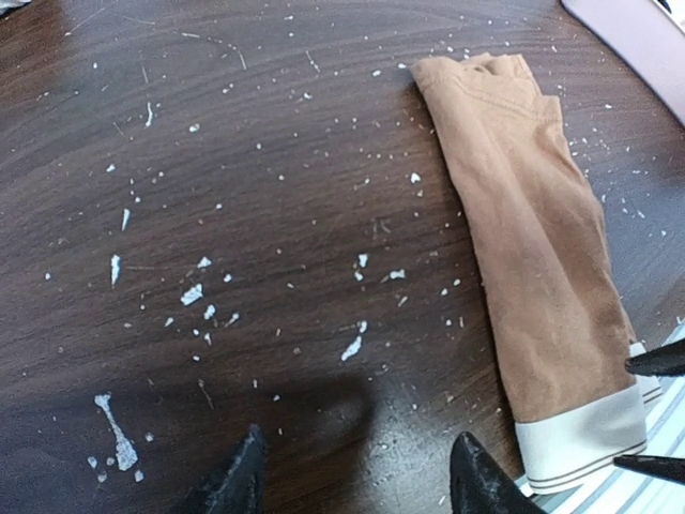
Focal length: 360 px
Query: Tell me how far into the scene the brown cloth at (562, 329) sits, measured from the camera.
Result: 0.14 metres
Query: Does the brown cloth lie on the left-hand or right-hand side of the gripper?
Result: right
